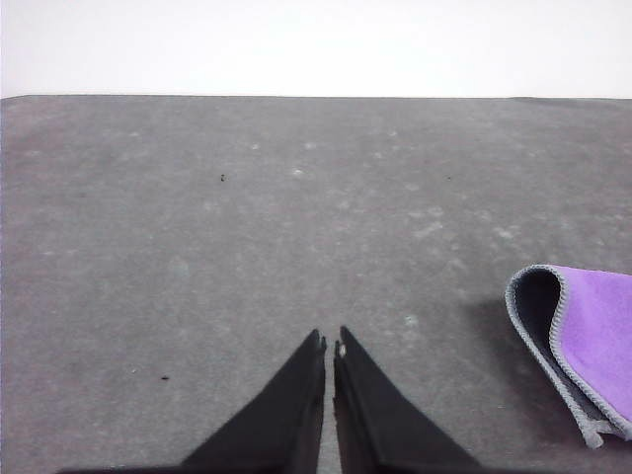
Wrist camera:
Q: How far is the spot at x=124, y=72 from where the picture was taken?
[A] 12.0 in
[B] 25.9 in
A: [B] 25.9 in
Q: Estimate the camera's range to the cloth located at x=583, y=346.
[A] 10.2 in
[B] 34.5 in
[C] 5.5 in
[D] 18.8 in
A: [A] 10.2 in
Q: Depth estimate for the spot at x=399, y=158, please.
[A] 20.4 in
[B] 39.0 in
A: [A] 20.4 in
Q: Does the spot at x=203, y=394 or the spot at x=309, y=43 sit farther from the camera?
[A] the spot at x=309, y=43
[B] the spot at x=203, y=394
A: [A] the spot at x=309, y=43
Q: What's the as-the-crow-flies distance from the cloth located at x=583, y=346 to the spot at x=399, y=158?
[A] 24.7 in
[B] 12.1 in
[C] 50.4 in
[D] 102.9 in
A: [B] 12.1 in
Q: Judge whether the spot at x=140, y=105 lies more than 47 in away from the camera.
[A] Yes
[B] No
A: [B] No
Q: How far away from the viewer does the spot at x=134, y=101 sit?
[A] 25.6 in
[B] 46.7 in
A: [A] 25.6 in
Q: How far does the camera sit from the spot at x=358, y=408?
[A] 5.0 in
[B] 3.3 in
[C] 7.6 in
[D] 2.2 in
A: [B] 3.3 in
